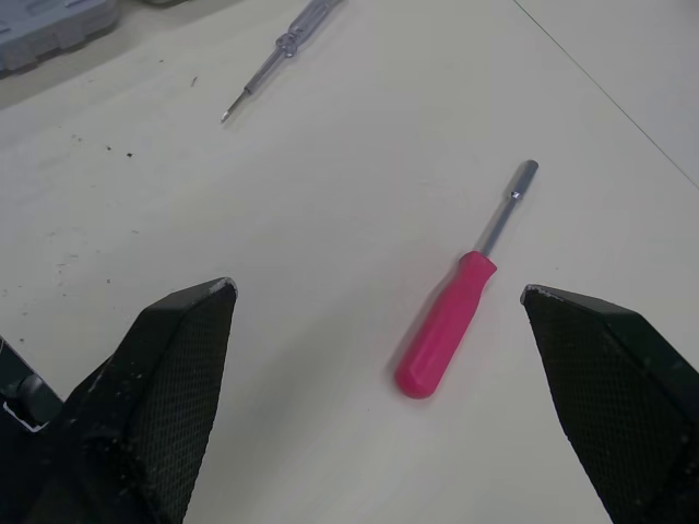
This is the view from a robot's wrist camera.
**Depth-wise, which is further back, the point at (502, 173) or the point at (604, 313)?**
The point at (502, 173)

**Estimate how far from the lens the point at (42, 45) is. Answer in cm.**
19.7 cm

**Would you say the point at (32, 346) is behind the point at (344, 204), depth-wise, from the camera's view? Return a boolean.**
False

